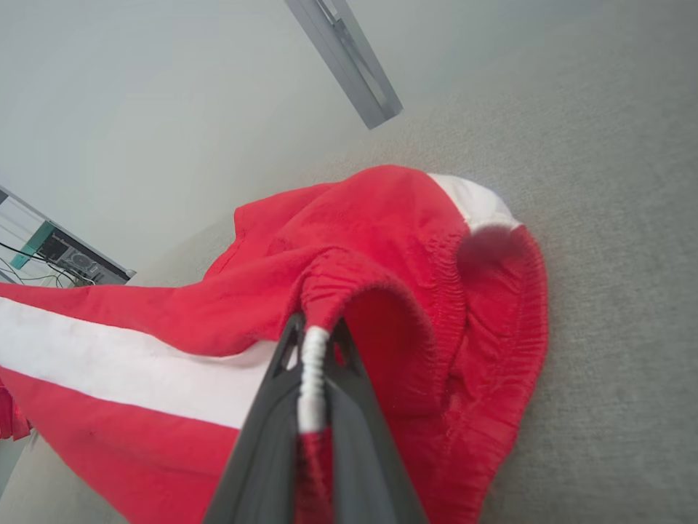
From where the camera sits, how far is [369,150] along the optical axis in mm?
348

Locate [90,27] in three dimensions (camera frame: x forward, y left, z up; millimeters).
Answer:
(595, 449, 411)

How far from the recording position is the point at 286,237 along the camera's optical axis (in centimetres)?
24.0

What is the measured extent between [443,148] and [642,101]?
0.110 m

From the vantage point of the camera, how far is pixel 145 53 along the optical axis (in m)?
0.620

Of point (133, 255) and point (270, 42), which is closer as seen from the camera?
point (270, 42)

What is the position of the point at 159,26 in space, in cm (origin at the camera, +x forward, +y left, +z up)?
(58.6, 31.5, 39.2)

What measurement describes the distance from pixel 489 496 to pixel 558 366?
0.052m

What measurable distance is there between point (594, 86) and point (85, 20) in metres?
0.762

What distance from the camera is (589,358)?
131 millimetres

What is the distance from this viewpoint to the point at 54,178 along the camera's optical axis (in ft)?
2.860

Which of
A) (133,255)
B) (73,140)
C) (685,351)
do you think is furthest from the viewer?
(133,255)

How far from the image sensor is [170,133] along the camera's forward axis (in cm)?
73.5

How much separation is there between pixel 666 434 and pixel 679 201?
0.092 m

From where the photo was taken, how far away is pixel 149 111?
27.68 inches

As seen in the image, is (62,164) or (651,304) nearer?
(651,304)

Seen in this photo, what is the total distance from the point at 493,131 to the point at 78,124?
2.857 ft

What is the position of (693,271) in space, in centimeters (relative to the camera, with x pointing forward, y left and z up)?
(13.1, -11.8, -0.3)

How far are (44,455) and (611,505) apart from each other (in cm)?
49.7

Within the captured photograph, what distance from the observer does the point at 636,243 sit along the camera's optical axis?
0.148 metres

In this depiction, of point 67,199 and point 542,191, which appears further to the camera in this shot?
point 67,199

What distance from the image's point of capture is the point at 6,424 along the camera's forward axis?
0.392 metres

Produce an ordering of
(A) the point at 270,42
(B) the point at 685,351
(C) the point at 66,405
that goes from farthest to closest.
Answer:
1. (A) the point at 270,42
2. (C) the point at 66,405
3. (B) the point at 685,351
